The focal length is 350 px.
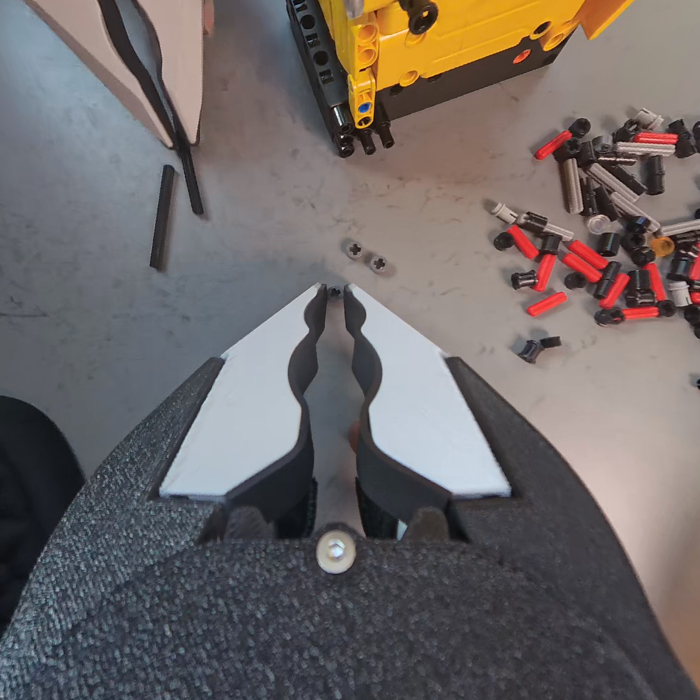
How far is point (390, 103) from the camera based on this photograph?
13.8 centimetres

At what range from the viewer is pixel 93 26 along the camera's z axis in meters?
0.111

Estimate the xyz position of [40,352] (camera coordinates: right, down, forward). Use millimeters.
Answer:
(-139, 0, 154)

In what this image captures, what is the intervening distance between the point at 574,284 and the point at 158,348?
181mm

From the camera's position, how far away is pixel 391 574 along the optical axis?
52 millimetres

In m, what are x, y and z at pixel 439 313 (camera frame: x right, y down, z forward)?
(0.038, -0.017, 0.154)

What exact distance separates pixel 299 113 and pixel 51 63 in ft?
0.401

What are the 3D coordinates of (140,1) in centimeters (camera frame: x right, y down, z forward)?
(-7.2, -11.9, 10.9)

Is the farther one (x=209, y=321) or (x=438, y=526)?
(x=209, y=321)

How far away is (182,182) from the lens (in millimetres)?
154

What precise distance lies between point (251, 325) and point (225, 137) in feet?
0.288

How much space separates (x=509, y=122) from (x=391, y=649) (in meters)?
0.188

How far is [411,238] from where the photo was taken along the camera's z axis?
154mm

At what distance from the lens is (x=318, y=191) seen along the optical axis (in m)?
0.154

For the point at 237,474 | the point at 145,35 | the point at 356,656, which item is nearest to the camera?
the point at 356,656

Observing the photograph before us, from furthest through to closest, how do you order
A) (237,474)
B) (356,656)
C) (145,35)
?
(145,35) → (237,474) → (356,656)

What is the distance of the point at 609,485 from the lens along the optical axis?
0.503ft

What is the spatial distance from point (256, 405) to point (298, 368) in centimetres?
1.8

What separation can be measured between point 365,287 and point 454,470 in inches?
3.90

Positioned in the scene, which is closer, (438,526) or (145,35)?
(438,526)

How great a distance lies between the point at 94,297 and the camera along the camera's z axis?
0.506 feet

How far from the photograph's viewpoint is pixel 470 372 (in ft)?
0.304
